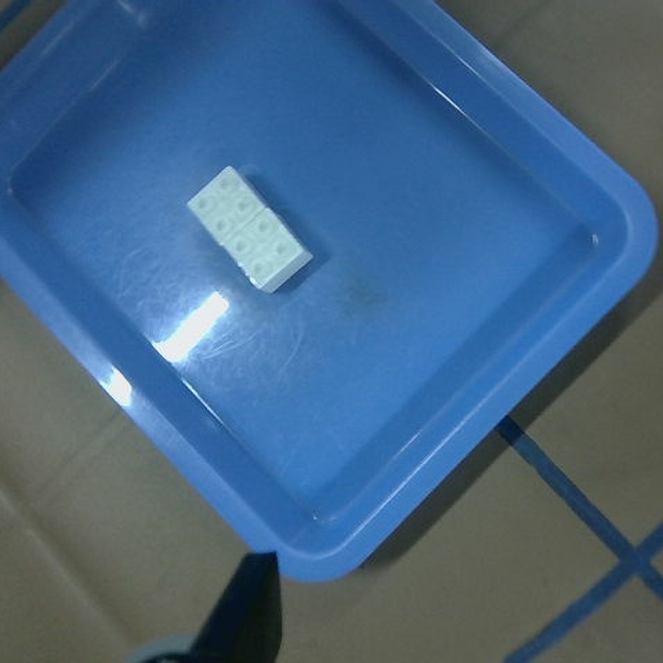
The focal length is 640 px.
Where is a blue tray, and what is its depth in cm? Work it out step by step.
Location: (474, 235)
Edges: (109, 390), (462, 30)
Size in pixels = √((462 − 109)² + (390 − 30)²) = 504 px
Physical size ≈ 26.4 cm
Distance = focal length × physical size / size in pixels = 640 × 26.4 / 504 = 33.5 cm
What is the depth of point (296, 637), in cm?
35.2
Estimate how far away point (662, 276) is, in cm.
33.8
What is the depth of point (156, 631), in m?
0.363
